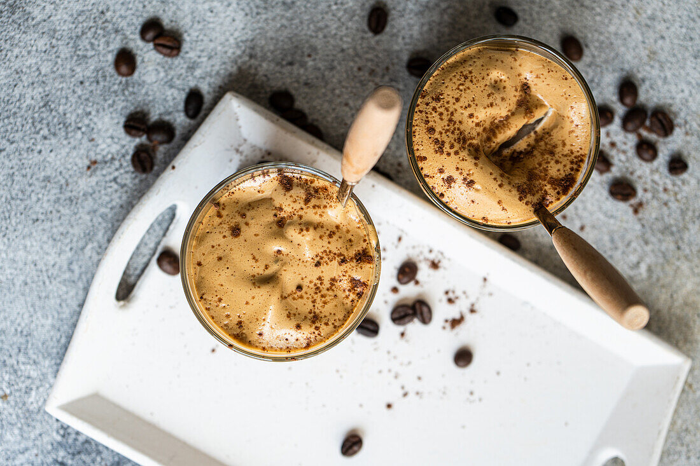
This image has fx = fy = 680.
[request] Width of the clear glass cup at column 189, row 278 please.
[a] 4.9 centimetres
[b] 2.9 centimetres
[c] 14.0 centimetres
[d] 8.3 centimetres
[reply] [d]
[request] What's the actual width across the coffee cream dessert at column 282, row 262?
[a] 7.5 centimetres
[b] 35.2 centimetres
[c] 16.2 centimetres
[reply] [a]
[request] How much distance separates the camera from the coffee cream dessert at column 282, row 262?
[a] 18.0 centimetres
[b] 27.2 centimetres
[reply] [b]
